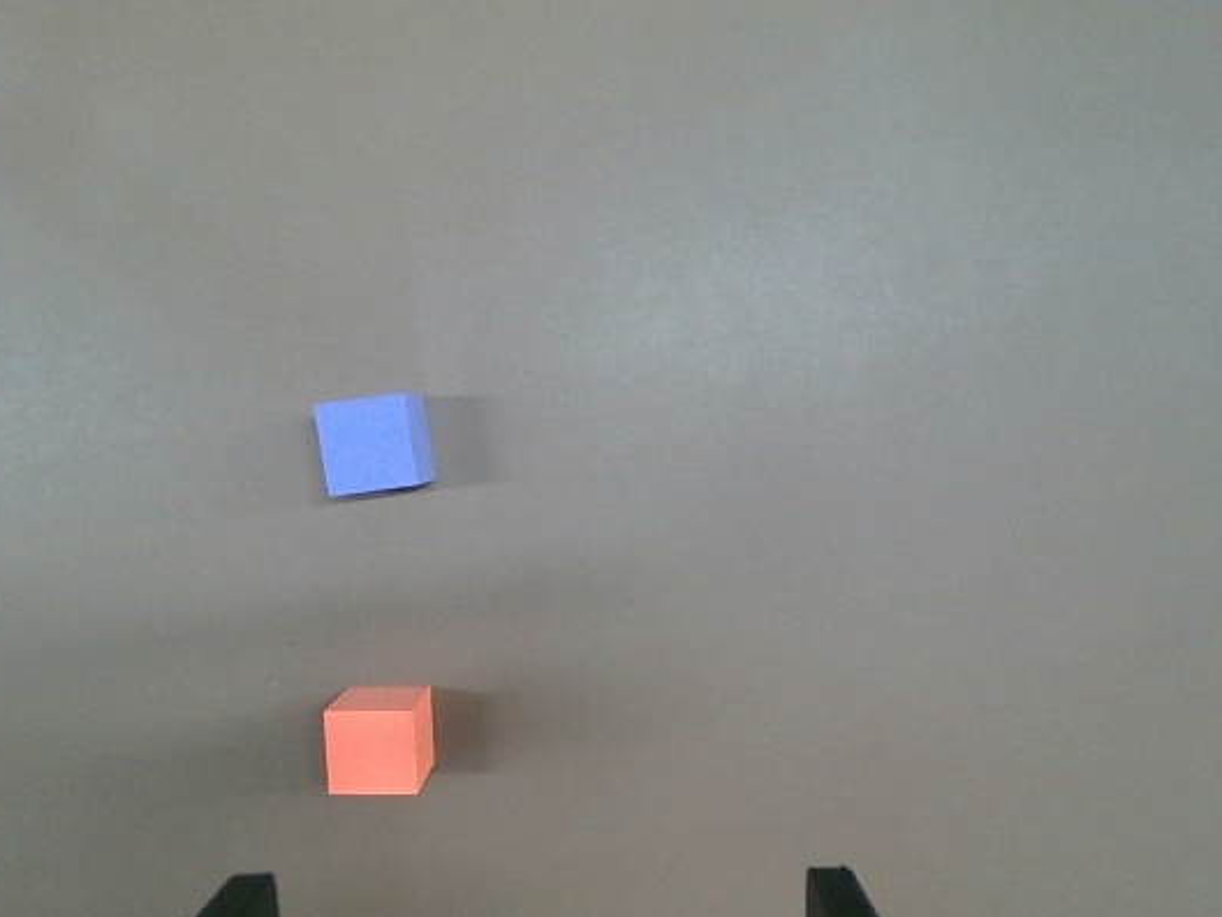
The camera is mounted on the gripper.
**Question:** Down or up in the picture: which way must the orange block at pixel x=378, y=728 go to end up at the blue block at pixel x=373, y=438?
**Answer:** up

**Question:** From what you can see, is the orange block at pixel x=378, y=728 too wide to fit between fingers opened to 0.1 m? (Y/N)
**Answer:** N

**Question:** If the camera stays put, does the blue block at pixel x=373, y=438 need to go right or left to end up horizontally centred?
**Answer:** right

